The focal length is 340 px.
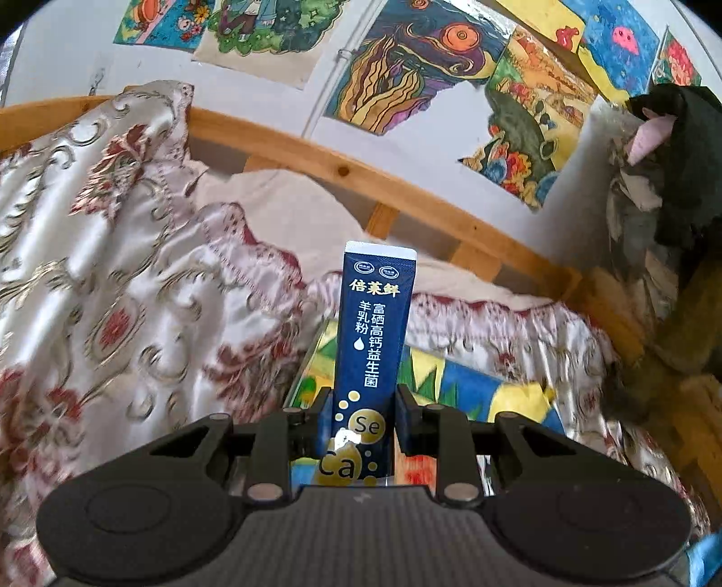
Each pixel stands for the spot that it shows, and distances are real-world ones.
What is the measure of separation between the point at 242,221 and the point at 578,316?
673 millimetres

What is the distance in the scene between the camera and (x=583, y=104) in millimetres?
539

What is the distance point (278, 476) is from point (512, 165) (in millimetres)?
754

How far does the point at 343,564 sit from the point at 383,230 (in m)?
0.628

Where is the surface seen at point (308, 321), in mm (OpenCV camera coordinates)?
(-69, 9, 416)

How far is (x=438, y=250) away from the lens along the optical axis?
2.180 ft

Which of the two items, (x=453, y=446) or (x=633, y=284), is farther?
(x=633, y=284)

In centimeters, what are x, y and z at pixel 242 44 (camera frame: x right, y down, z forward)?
(-23.7, -52.7, 46.1)

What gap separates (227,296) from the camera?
39.6cm

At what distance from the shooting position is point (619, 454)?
0.368 metres

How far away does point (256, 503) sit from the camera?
0.055m

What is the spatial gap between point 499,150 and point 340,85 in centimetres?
35.7

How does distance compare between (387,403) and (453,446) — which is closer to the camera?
(453,446)

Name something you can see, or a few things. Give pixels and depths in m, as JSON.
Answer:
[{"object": "tall dark blue stick packet", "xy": [372, 352], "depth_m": 0.129}]

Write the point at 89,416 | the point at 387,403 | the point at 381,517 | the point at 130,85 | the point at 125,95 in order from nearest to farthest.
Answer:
the point at 381,517
the point at 387,403
the point at 89,416
the point at 125,95
the point at 130,85

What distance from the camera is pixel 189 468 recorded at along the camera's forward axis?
62mm

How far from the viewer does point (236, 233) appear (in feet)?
1.443

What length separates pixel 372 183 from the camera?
587 mm
